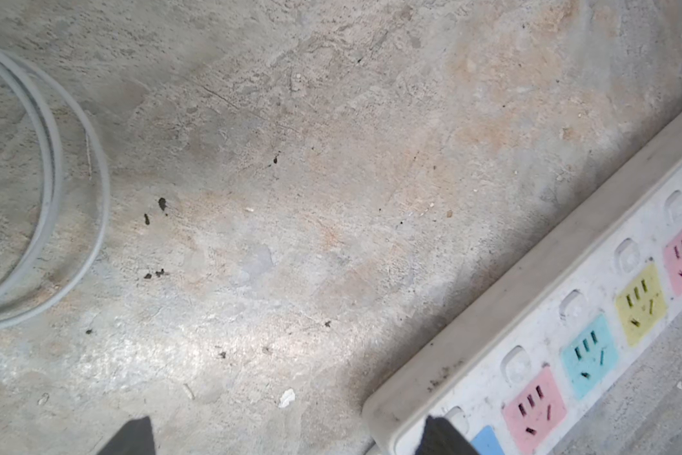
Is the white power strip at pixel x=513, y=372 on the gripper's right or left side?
Should be right.

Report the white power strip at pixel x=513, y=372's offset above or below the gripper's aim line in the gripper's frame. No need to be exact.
In gripper coordinates, the vertical correction needed to align with the white power strip at pixel x=513, y=372 is 8 centimeters down.

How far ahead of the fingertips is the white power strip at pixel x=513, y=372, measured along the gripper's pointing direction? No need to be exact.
The white power strip at pixel x=513, y=372 is 9 centimeters ahead.

